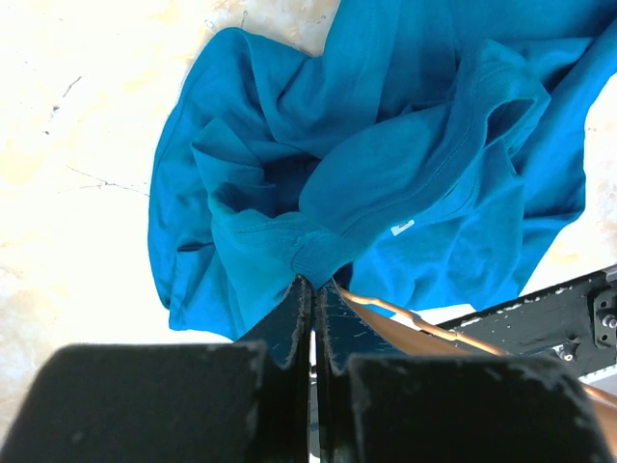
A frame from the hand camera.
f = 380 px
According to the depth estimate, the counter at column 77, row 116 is 25.8 cm from the camera.
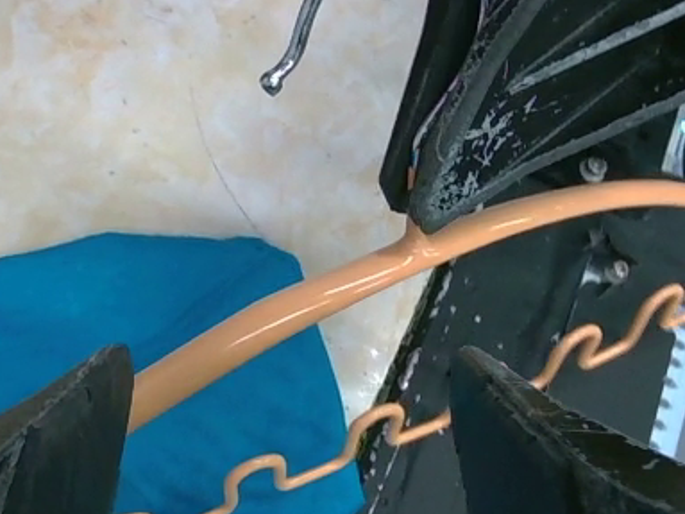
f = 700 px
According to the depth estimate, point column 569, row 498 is 8.7 cm from the camera.
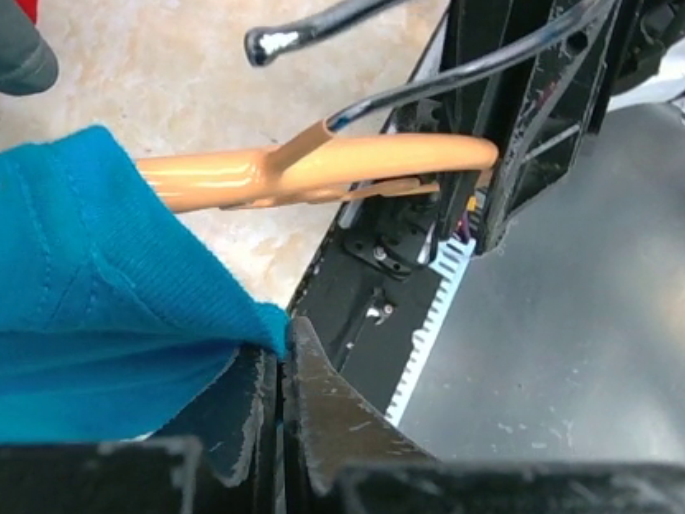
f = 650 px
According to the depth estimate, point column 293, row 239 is 59.7 cm from the camera.
